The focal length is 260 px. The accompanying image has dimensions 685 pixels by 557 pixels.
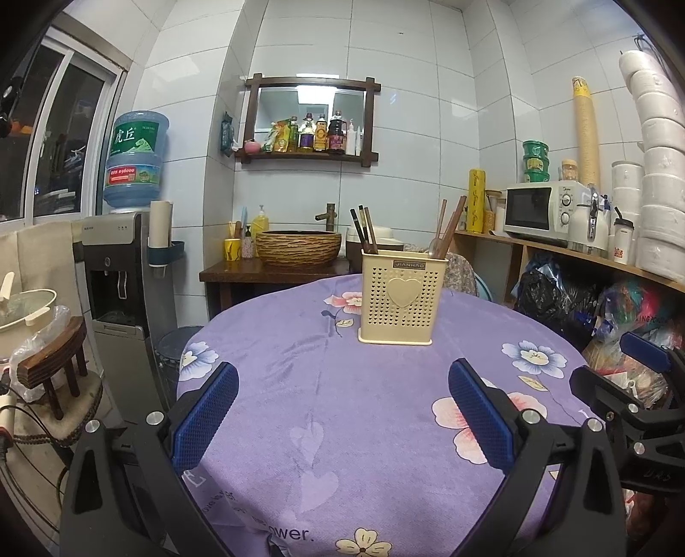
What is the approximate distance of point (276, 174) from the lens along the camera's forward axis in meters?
1.295

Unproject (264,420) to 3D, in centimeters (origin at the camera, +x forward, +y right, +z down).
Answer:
(24.7, -8.4, 14.3)

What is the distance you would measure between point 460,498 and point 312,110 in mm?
1614

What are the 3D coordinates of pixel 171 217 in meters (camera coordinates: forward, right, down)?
(0.773, -0.618, -0.252)

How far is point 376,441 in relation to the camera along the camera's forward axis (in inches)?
9.06

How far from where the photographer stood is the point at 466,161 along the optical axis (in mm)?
1380

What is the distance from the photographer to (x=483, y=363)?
376mm

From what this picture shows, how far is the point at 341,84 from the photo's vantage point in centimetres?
114.7

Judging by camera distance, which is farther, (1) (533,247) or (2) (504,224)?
(2) (504,224)

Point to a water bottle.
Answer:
(136, 163)

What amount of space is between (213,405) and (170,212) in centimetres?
93.5

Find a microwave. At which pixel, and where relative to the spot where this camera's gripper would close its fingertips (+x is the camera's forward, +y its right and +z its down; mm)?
(541, 208), offset (703, 836, -370)

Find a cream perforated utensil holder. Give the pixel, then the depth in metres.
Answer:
(402,297), 0.420 metres

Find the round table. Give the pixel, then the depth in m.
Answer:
[265, 342], 0.419 m

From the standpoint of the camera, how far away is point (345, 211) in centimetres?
139.1

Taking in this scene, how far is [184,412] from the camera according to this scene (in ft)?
0.224

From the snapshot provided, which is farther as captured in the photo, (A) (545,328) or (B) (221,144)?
(B) (221,144)

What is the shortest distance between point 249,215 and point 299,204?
28.0 cm

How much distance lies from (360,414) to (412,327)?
0.677ft

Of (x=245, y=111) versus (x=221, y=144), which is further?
(x=245, y=111)

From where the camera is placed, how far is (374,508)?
0.499ft
